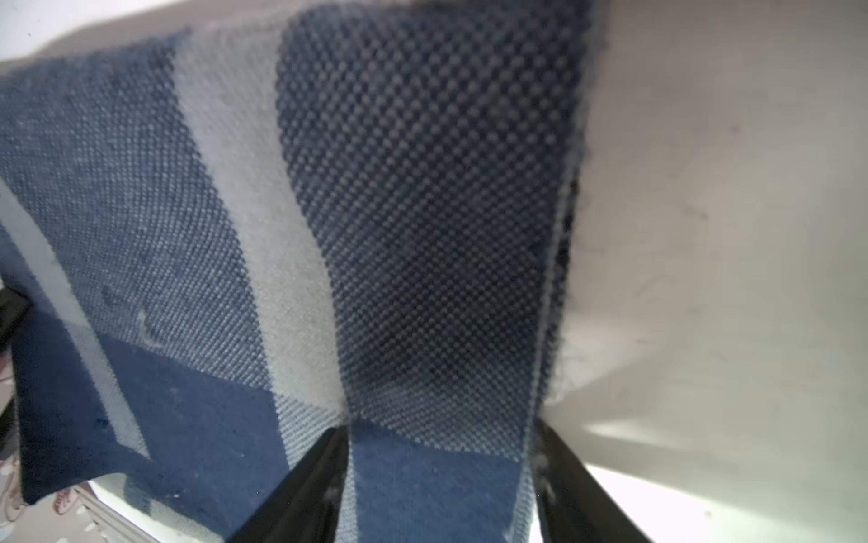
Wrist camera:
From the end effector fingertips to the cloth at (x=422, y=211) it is 6.8 centimeters.
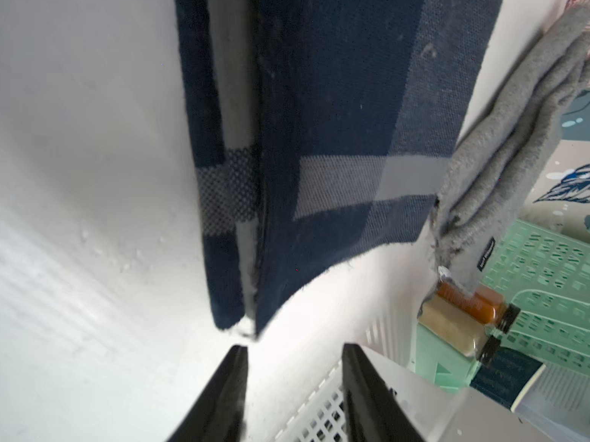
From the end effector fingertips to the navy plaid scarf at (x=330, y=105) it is 9.9 centimeters.
